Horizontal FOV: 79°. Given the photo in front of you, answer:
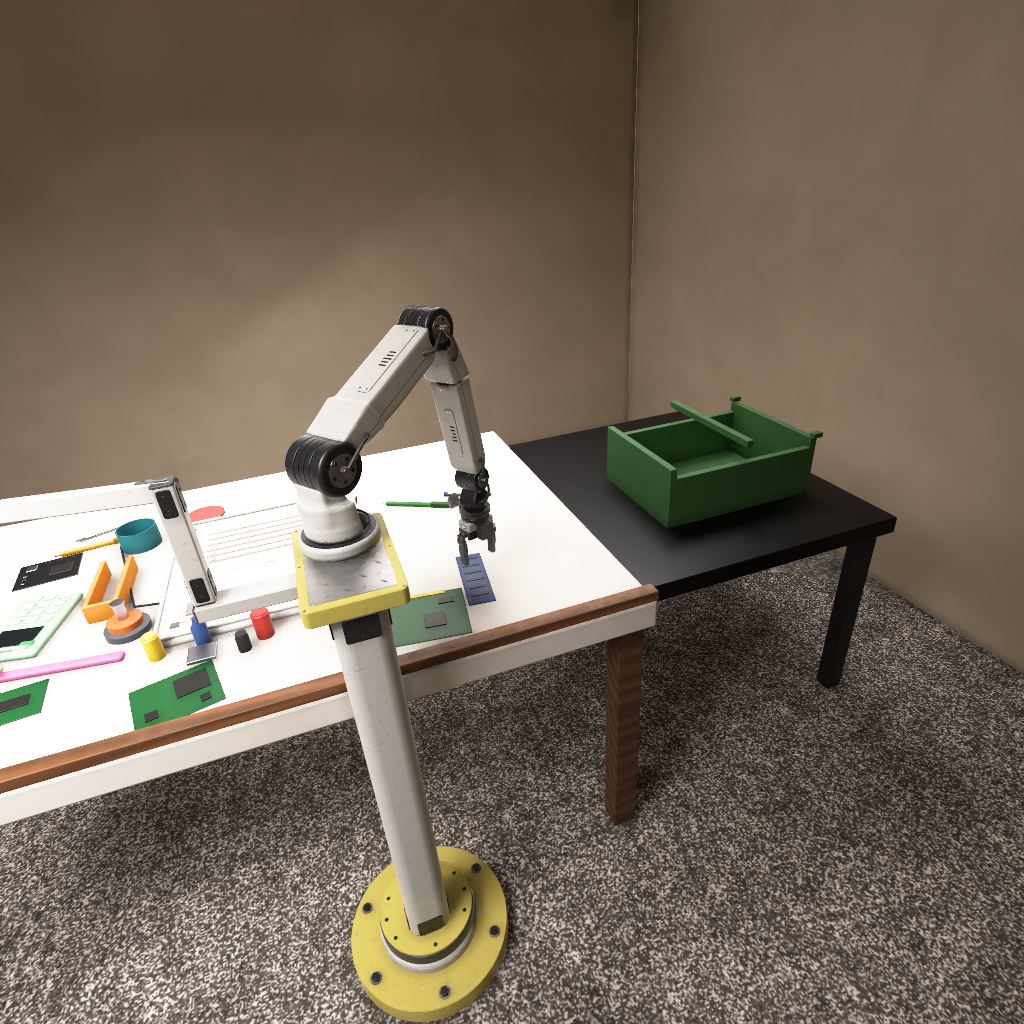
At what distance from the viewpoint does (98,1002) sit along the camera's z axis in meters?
1.379

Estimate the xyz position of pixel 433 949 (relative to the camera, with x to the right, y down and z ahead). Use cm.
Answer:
(-16.8, 93.4, 132.8)

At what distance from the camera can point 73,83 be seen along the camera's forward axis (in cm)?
255.0

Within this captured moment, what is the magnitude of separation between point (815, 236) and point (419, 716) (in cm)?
233.0

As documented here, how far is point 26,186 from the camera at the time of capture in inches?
103.92

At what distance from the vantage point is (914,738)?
184.5cm

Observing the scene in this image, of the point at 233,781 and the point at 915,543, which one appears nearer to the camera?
the point at 233,781

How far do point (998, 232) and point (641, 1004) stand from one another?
224.0cm

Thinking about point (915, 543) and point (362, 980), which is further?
point (915, 543)

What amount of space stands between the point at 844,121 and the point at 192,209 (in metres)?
2.737

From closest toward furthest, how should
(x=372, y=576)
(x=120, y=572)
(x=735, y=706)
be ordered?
(x=372, y=576)
(x=120, y=572)
(x=735, y=706)

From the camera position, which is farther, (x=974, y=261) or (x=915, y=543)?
(x=915, y=543)

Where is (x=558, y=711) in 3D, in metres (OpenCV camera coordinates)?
(0.152, 0.650, 2.026)

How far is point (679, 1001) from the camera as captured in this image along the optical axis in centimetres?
131.0

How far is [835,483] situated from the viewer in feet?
8.560

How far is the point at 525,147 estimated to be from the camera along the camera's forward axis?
3.241 m

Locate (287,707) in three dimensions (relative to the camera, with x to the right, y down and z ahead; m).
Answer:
(-0.399, 0.347, 1.104)

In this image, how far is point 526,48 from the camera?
3047 millimetres

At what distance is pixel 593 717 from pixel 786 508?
877 millimetres

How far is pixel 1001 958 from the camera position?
1340 mm

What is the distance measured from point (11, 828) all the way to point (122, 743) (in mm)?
1203

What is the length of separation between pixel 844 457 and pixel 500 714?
67.90 inches

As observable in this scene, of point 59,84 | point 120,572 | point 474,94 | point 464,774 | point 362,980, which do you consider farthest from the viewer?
point 474,94
